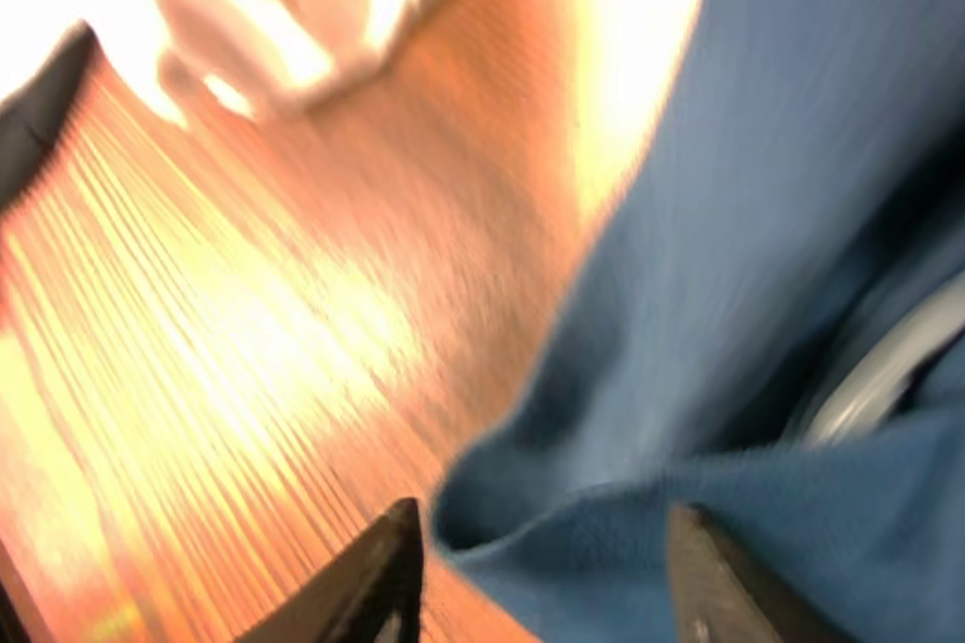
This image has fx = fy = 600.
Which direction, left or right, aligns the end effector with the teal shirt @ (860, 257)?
Right, no doubt.
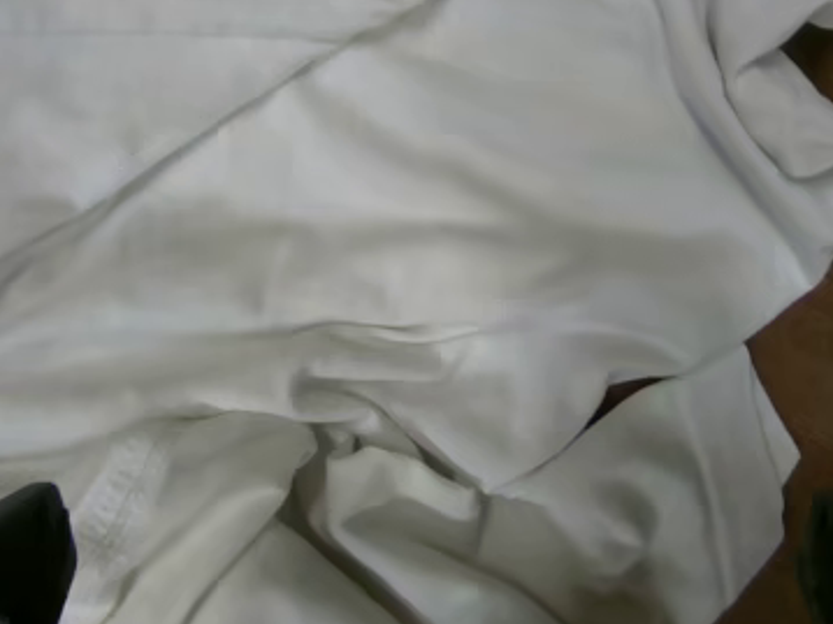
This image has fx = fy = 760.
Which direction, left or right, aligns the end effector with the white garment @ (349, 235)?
Left, no doubt.
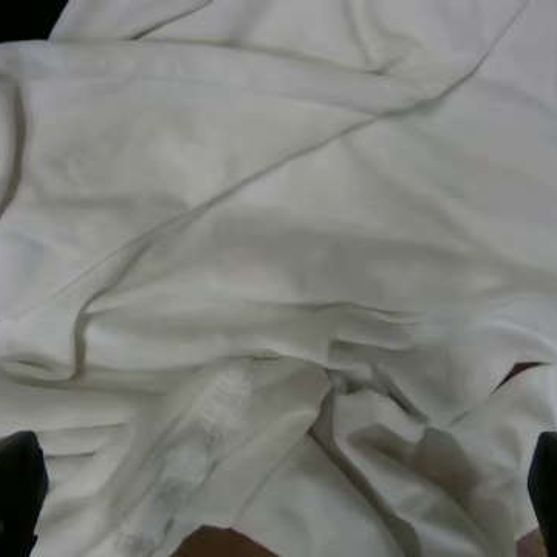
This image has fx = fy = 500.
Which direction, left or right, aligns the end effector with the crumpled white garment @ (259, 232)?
Left, no doubt.
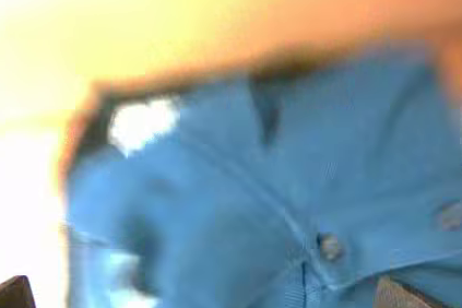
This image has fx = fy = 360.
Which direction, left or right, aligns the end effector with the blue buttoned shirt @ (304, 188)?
Right, no doubt.
